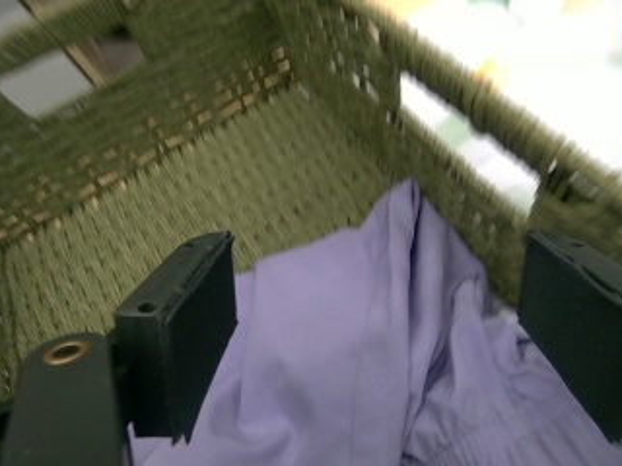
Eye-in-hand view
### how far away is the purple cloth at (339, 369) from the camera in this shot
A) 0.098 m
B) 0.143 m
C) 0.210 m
B) 0.143 m

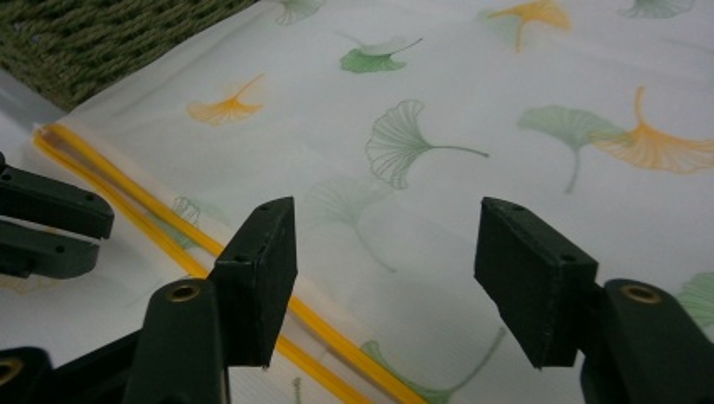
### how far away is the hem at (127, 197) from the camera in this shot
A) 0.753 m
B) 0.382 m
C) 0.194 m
C) 0.194 m

